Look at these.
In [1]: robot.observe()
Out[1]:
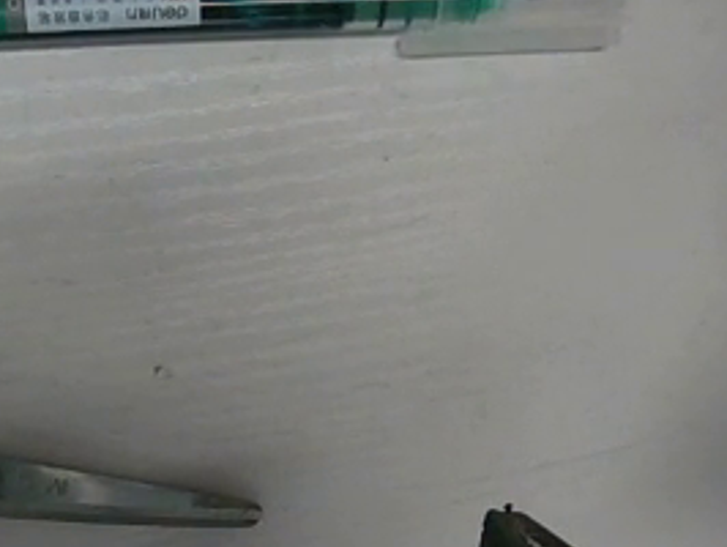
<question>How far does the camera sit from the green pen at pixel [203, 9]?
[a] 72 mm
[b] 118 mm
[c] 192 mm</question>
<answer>[c] 192 mm</answer>
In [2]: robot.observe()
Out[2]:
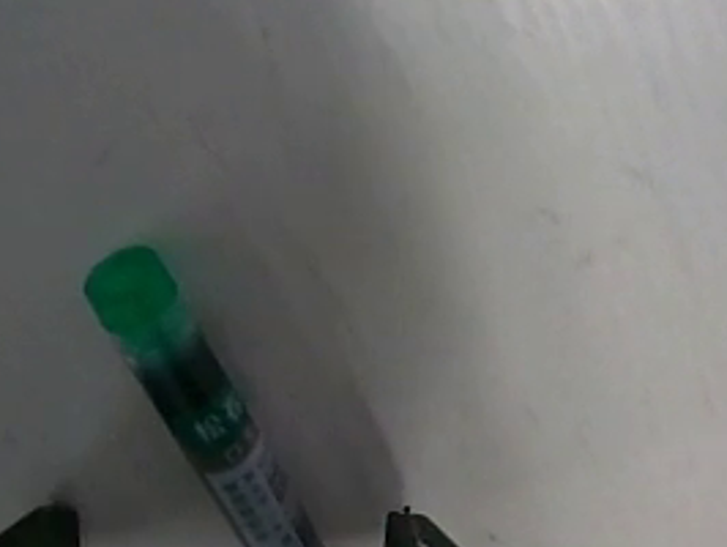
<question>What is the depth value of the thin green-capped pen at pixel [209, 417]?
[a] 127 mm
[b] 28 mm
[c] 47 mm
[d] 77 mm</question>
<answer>[a] 127 mm</answer>
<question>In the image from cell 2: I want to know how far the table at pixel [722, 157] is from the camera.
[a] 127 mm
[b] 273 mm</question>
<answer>[a] 127 mm</answer>
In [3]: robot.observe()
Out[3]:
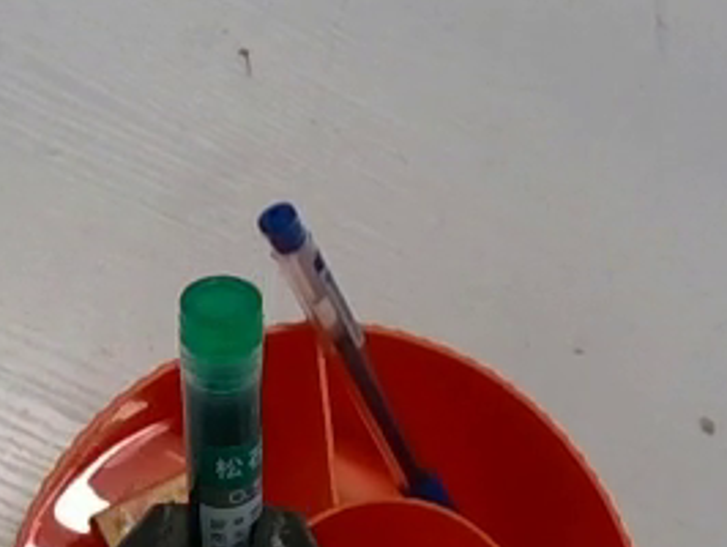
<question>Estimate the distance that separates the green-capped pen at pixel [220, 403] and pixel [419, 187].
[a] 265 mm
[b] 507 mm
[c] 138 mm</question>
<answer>[a] 265 mm</answer>
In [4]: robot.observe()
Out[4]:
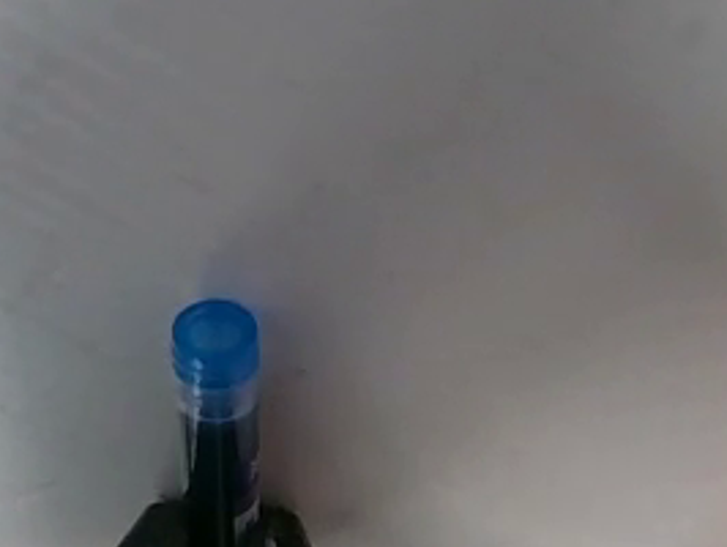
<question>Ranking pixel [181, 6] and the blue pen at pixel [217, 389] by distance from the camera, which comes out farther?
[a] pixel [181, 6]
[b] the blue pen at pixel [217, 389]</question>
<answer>[b] the blue pen at pixel [217, 389]</answer>
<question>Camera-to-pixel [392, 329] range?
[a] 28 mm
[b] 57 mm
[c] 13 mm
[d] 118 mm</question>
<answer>[d] 118 mm</answer>
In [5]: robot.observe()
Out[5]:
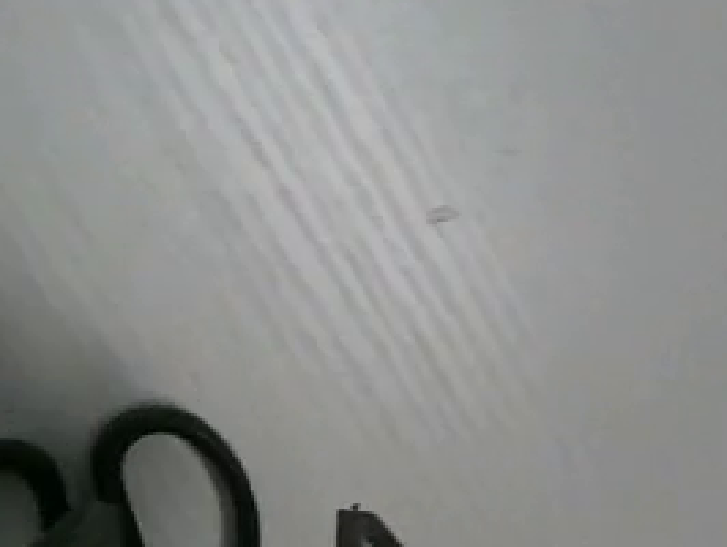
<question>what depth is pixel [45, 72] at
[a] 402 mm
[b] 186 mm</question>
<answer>[b] 186 mm</answer>
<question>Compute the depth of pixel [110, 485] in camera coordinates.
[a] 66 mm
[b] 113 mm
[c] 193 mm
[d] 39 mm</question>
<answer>[c] 193 mm</answer>
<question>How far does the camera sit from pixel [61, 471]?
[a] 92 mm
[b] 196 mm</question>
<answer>[b] 196 mm</answer>
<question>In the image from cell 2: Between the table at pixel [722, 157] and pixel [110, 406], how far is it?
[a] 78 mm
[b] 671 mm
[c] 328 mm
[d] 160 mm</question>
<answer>[a] 78 mm</answer>
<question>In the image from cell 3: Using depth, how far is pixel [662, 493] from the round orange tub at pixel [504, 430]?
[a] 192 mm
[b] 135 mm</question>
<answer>[b] 135 mm</answer>
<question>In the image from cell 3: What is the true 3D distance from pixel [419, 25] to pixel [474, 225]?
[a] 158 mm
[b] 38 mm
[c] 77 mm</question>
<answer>[c] 77 mm</answer>
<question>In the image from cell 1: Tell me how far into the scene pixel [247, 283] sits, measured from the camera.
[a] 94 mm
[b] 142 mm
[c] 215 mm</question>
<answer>[c] 215 mm</answer>
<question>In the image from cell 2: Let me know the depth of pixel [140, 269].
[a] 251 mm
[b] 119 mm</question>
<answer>[b] 119 mm</answer>
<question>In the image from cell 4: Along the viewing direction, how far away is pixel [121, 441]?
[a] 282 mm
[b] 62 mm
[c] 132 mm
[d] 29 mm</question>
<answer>[c] 132 mm</answer>
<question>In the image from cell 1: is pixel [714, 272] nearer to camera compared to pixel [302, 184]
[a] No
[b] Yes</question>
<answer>[a] No</answer>
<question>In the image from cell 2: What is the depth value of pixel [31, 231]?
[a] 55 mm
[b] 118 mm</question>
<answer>[b] 118 mm</answer>
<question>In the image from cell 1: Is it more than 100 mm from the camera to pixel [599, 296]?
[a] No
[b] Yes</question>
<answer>[b] Yes</answer>
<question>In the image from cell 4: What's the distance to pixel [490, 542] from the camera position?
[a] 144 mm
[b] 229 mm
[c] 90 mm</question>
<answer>[a] 144 mm</answer>
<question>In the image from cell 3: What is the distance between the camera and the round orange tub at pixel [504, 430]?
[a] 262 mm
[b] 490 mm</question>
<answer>[a] 262 mm</answer>
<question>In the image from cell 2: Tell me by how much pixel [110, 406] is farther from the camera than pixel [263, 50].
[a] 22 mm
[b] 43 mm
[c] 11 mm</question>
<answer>[a] 22 mm</answer>
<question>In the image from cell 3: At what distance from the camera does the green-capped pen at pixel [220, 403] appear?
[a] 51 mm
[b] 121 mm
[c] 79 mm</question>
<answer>[b] 121 mm</answer>
